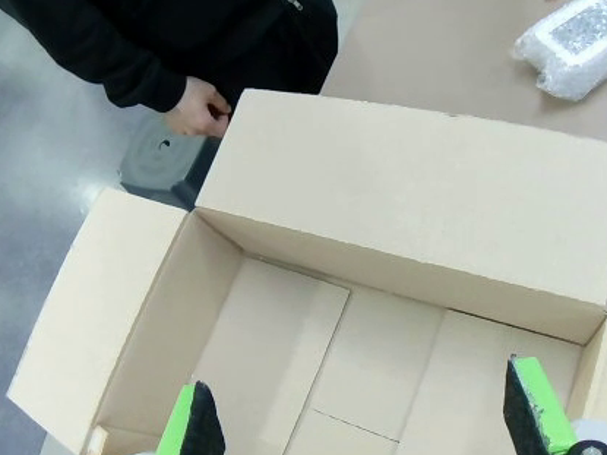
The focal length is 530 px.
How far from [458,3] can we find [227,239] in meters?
0.398

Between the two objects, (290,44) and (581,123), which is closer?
(581,123)

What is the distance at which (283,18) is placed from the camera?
777mm

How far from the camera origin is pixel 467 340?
0.430 metres

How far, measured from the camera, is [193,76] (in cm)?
77.9

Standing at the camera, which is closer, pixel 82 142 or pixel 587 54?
pixel 587 54

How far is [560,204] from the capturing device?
1.115 feet

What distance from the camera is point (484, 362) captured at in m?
0.417

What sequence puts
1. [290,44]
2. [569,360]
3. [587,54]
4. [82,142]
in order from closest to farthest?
[569,360] < [587,54] < [290,44] < [82,142]

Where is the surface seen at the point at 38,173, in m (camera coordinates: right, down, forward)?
(-1.236, -0.253, 2.251)

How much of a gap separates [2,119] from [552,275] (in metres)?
3.032

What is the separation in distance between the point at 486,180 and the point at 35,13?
55.3 centimetres

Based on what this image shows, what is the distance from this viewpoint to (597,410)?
0.935 ft

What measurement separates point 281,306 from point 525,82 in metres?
0.347

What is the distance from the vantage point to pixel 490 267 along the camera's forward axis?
347mm

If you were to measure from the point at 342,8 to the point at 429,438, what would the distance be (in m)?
1.871

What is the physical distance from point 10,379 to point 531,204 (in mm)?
2078

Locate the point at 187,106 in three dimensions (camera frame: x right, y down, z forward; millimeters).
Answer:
(-168, -174, 738)

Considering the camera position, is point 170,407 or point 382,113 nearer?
point 382,113

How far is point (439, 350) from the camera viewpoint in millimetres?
436

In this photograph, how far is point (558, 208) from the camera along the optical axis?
13.37 inches

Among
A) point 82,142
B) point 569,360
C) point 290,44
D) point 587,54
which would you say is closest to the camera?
point 569,360

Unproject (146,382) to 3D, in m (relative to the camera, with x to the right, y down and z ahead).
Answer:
(-0.145, 0.142, 0.459)
